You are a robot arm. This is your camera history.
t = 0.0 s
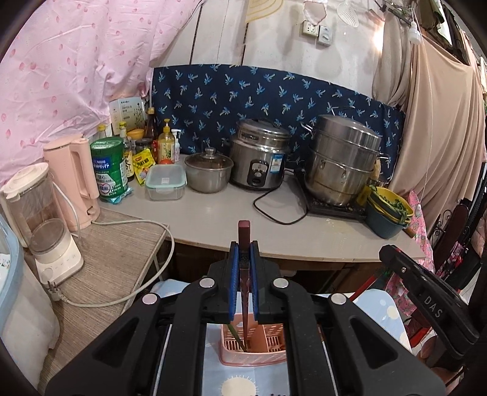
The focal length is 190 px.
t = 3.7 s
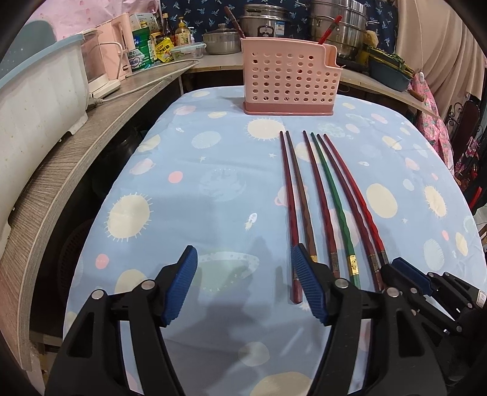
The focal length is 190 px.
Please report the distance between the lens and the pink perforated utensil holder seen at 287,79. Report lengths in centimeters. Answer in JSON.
{"result_cm": 26.9}

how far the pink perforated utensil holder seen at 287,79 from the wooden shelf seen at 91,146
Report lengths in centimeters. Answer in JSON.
{"result_cm": 32.2}

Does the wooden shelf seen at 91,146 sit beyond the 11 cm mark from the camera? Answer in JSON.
{"result": true}

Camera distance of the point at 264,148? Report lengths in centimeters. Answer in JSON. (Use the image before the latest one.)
{"result_cm": 66.4}

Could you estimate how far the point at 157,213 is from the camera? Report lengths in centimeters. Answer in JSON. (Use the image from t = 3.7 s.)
{"result_cm": 19.3}

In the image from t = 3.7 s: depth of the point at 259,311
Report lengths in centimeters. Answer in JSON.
{"result_cm": 13.2}

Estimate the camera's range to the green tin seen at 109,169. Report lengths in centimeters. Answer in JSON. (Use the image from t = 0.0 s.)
{"result_cm": 47.4}

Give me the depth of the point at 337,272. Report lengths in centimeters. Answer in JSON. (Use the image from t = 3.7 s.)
{"result_cm": 14.3}

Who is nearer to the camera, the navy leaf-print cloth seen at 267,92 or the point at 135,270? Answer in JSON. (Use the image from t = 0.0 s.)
{"result": "point at 135,270"}

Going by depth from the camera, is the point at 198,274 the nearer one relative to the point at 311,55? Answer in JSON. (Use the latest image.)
{"result": true}

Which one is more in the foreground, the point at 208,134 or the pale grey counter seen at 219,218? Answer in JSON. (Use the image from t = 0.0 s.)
{"result": "pale grey counter seen at 219,218"}

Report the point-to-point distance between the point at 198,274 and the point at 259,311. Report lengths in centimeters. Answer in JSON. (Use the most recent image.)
{"result_cm": 6.1}

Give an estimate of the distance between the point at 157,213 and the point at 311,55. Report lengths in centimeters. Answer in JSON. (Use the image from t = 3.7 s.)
{"result_cm": 32.8}

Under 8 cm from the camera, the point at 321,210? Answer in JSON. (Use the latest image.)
{"result": false}

